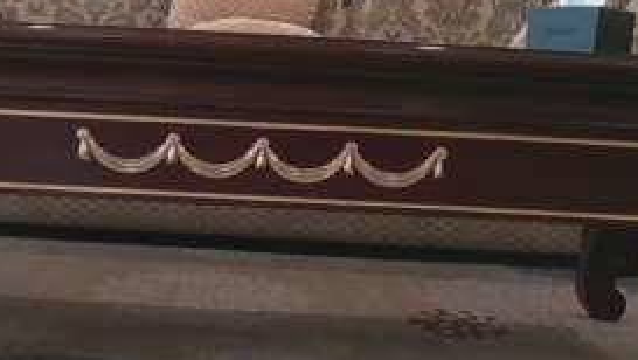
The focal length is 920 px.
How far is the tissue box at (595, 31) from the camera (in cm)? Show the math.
Actual span ≈ 15.2 cm
Edge pixels: (529, 31), (632, 31)
Apparent span = 632 - 529 = 103 px
Depth = focal length * actual span / apparent span = 920 * 15.2 / 103 = 135.8 cm
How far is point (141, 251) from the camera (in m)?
2.30
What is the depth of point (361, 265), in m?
2.27
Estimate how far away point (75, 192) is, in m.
1.14
